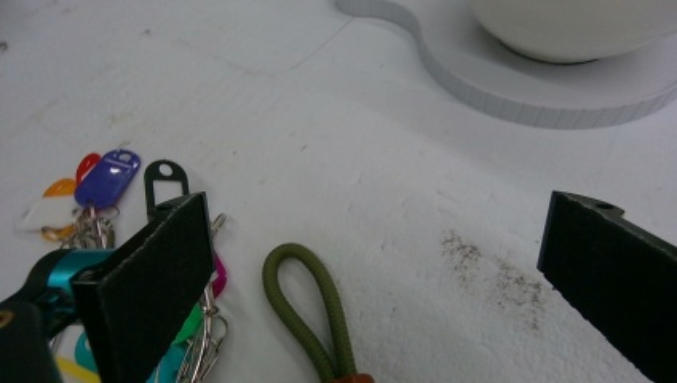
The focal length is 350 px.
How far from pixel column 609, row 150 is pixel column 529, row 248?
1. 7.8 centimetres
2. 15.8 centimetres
1
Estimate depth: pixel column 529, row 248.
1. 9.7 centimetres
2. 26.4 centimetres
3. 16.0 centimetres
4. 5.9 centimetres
3
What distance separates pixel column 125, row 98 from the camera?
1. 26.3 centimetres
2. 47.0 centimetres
1
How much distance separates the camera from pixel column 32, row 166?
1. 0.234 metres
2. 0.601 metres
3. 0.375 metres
1
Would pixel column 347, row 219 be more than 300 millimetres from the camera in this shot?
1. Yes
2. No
2
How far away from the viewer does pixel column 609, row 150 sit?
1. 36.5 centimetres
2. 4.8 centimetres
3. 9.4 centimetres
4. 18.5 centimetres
4
